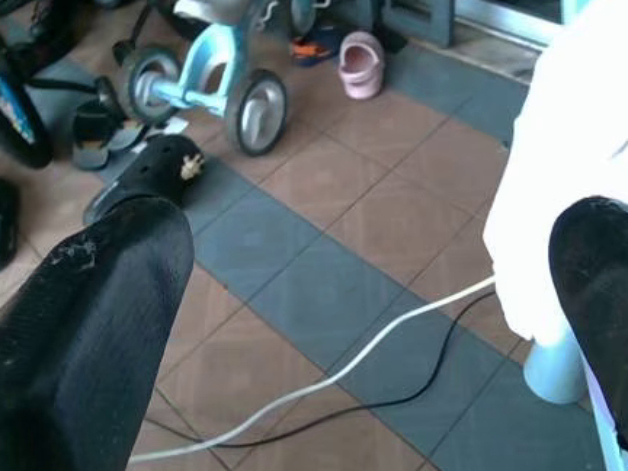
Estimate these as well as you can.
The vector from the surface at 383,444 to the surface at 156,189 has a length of 57.9 centimetres.
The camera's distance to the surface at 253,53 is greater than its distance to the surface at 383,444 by 52.8 centimetres.
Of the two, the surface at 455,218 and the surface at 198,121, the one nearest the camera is the surface at 455,218.
